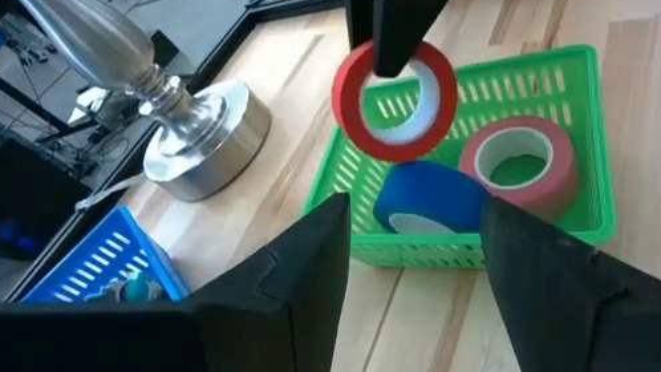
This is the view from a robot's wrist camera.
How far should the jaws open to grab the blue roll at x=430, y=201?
3.4 cm.
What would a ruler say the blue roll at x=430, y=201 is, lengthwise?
5.4 cm.
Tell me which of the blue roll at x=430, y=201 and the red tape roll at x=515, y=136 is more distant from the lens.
The red tape roll.
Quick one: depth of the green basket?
24.5 cm.
